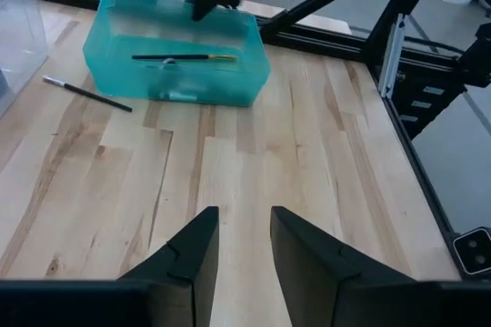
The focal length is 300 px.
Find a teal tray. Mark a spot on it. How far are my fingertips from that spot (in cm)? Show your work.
Where the fingertips would meet: pixel (247, 217), depth ≈ 11.0 cm
Teal tray: pixel (139, 27), depth ≈ 54.4 cm
Forward = object depth - fingertip depth = 54.4 - 11.0 = 43.4 cm
Right of the fingertips ≈ -15.9 cm
Down from the fingertips ≈ -27.7 cm
Distance = √(forward² + right² + down²) = √(43.4² + (-15.9)² + (-27.7)²) = 53.9 cm
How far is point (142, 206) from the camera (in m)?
0.33
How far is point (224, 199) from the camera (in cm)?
35.3
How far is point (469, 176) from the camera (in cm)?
176.2
